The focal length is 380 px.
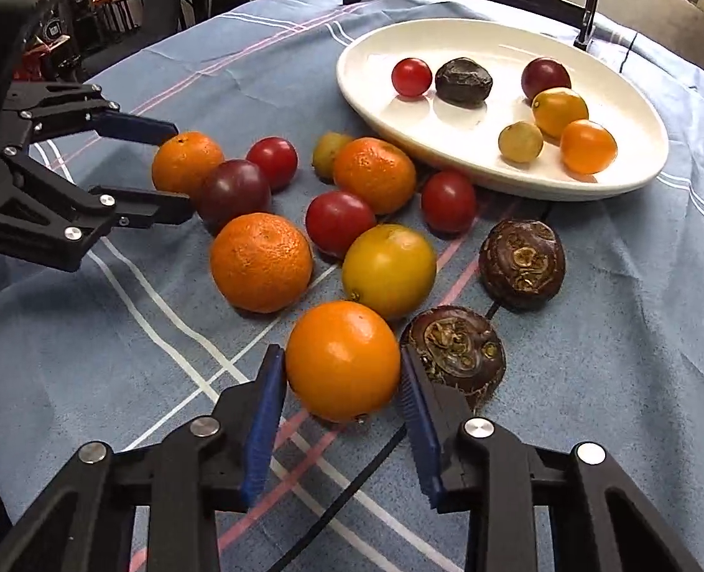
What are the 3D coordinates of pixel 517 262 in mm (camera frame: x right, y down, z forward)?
(73, -9, 157)

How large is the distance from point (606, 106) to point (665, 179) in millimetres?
85

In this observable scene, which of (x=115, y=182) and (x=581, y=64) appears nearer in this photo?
(x=115, y=182)

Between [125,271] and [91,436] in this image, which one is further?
[125,271]

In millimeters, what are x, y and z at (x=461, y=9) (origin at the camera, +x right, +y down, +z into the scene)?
(155, -379, 414)

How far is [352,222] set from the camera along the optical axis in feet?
0.550

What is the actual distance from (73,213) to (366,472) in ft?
0.510

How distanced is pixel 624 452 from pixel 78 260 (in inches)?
9.36

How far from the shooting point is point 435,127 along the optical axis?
0.773 feet

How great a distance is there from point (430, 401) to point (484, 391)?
0.049 meters

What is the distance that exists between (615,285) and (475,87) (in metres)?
0.167

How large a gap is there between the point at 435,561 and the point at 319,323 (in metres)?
0.094

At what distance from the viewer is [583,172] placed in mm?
196

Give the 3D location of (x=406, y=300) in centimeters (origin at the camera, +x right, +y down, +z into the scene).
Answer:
(2.0, 0.6, 14.3)

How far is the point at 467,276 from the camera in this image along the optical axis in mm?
176

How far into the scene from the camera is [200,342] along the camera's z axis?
0.522 ft

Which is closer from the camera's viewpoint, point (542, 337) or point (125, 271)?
point (542, 337)

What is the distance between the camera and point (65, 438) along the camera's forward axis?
122mm

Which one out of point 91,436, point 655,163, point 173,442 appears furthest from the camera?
point 655,163

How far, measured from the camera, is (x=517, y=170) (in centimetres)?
20.9

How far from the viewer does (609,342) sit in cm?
14.7

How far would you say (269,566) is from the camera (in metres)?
0.104

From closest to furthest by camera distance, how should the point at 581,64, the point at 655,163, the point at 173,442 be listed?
the point at 173,442 < the point at 655,163 < the point at 581,64
